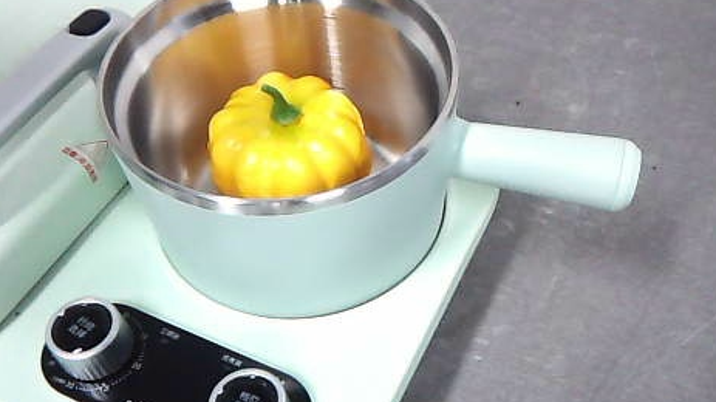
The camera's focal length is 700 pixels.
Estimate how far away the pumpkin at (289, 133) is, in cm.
34.3
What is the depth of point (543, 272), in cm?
41.1
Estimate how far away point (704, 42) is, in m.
0.519
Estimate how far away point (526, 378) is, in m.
0.374
